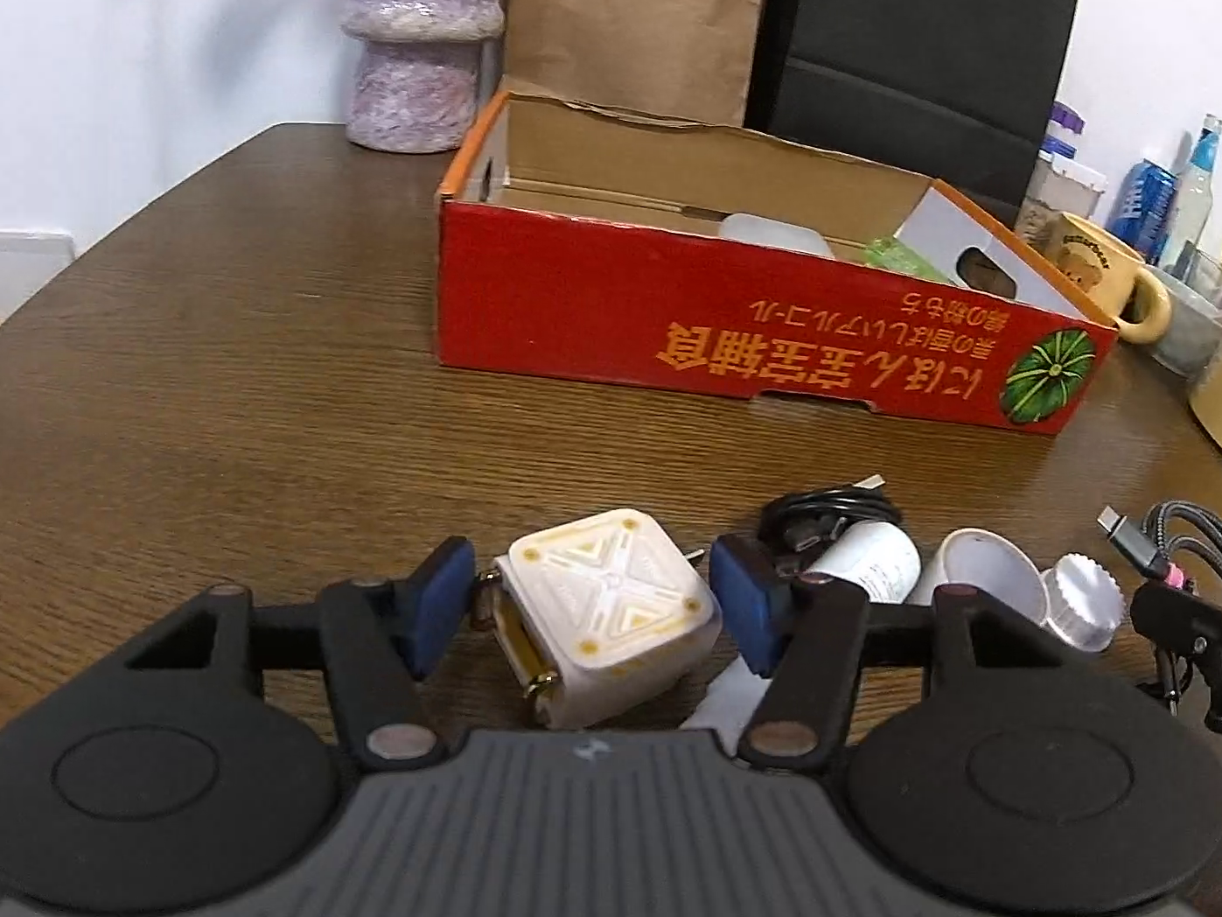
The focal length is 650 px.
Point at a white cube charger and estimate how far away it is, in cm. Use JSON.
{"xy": [607, 584], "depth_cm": 13.8}
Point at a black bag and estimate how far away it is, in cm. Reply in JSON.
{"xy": [913, 24], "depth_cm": 40.8}
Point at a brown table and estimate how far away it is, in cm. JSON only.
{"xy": [247, 418], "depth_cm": 21.3}
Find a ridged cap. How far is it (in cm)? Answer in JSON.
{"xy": [1083, 598], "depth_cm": 16.7}
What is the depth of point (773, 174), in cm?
43.3
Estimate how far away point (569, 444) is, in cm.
23.2
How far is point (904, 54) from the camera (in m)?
0.423
